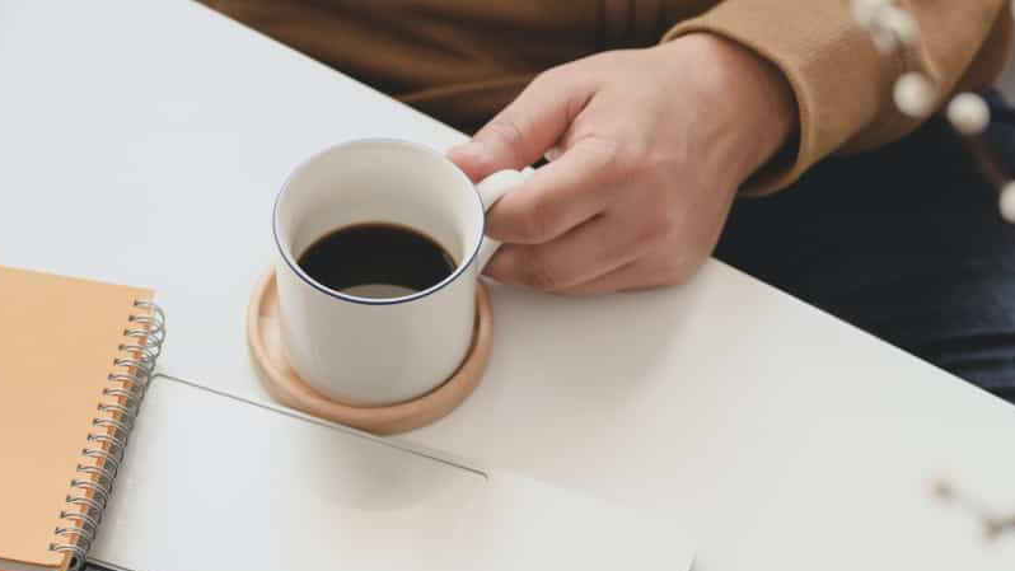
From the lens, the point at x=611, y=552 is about 786 mm away.
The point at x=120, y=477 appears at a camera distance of 813 mm.
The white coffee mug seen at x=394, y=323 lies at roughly 761 mm from the camera.
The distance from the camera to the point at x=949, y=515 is 795 mm.
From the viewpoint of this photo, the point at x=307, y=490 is 806 mm away.
